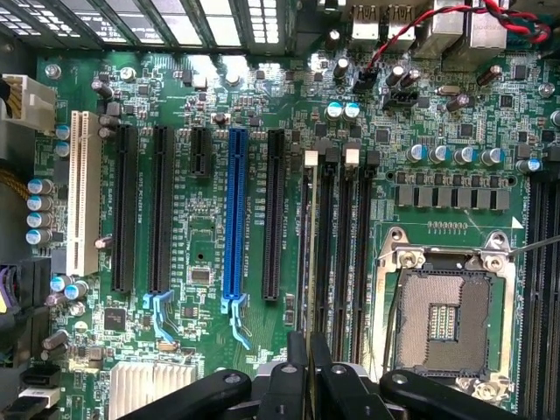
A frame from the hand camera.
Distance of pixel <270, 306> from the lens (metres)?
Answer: 0.191
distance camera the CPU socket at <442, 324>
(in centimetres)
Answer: 18.8
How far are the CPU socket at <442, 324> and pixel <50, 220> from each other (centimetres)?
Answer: 22.5
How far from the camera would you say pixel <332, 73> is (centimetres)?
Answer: 18.9
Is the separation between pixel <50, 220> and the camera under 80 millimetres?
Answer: No
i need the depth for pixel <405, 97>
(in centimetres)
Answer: 18.0
